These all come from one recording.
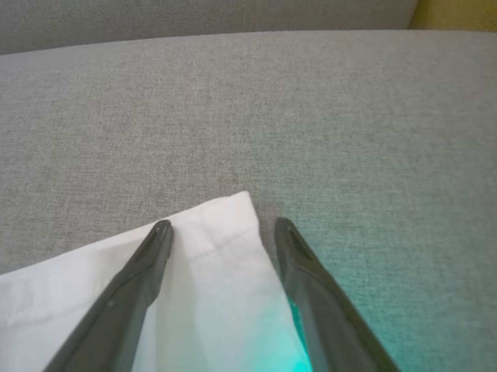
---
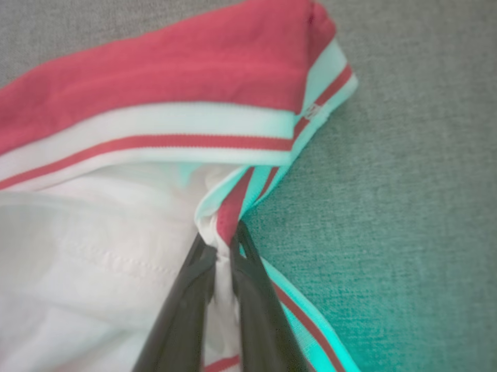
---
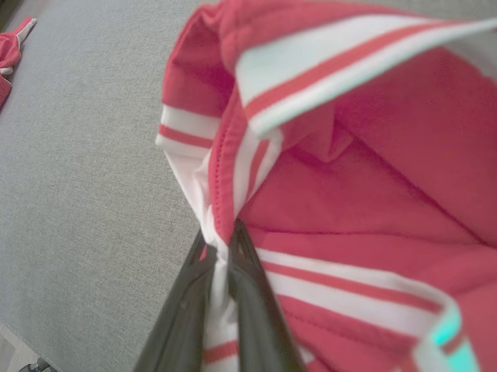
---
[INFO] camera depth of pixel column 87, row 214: 20.9 cm.
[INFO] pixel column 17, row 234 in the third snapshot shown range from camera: 23.8 cm.
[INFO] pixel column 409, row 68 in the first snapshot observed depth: 14.0 cm.
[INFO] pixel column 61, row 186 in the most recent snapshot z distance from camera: 23.1 cm.
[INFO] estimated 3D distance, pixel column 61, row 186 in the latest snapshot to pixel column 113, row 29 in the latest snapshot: 20.1 cm.
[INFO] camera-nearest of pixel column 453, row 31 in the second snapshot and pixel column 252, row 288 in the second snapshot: Pixel column 252, row 288 in the second snapshot.
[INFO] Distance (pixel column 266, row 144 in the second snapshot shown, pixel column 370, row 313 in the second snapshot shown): 7.2 cm.
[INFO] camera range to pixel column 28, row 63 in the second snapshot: 10.9 cm.
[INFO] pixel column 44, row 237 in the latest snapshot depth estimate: 22.2 cm.
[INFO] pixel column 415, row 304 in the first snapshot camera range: 9.4 cm.
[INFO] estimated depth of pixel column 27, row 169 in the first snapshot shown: 11.0 cm.
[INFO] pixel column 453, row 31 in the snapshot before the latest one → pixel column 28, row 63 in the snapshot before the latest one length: 17.9 cm.
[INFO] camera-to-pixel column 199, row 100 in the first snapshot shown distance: 12.8 cm.
